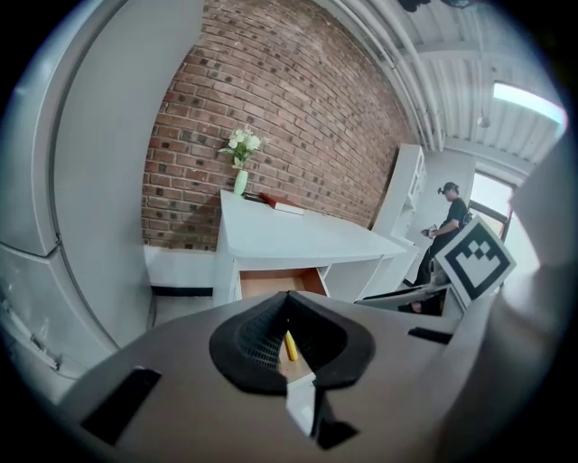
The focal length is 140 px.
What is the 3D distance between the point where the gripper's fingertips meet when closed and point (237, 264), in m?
0.206

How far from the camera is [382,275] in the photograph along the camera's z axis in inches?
38.34

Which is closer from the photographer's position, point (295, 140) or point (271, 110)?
point (271, 110)

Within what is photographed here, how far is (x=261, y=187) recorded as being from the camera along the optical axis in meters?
0.782

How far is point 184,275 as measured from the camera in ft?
2.292

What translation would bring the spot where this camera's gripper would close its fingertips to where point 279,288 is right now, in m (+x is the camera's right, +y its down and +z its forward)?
(-0.043, 0.157, 0.352)

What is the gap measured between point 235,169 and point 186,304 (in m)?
0.887

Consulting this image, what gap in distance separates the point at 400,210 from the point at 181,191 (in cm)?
206.0

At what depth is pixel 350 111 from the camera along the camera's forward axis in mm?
856

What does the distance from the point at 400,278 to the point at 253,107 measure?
2.039m

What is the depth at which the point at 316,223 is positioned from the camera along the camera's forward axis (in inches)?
24.66

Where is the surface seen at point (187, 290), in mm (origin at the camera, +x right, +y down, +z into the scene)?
(-668, 405, 727)

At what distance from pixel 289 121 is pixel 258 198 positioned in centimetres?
50.7

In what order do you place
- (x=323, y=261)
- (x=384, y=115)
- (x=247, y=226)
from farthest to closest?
(x=384, y=115)
(x=323, y=261)
(x=247, y=226)

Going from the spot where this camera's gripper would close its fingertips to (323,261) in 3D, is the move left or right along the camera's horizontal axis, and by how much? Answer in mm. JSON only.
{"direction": "right", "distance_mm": 102}

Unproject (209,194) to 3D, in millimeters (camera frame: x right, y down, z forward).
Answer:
(-418, -180, 650)

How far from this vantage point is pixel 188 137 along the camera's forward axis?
1.584 feet

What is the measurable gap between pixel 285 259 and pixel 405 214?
8.310 ft

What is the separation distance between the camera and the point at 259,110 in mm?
586

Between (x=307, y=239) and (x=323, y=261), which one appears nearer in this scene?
(x=307, y=239)

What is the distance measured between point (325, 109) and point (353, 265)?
111.6cm

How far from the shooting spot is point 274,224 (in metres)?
0.393

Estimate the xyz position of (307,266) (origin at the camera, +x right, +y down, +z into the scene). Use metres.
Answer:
(0.054, 0.111, 0.393)

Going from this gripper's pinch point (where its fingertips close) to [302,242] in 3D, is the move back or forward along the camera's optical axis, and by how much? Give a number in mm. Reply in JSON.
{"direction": "forward", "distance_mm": 221}

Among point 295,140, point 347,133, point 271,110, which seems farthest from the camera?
point 347,133

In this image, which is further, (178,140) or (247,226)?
(178,140)

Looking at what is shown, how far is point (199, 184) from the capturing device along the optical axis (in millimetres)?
602
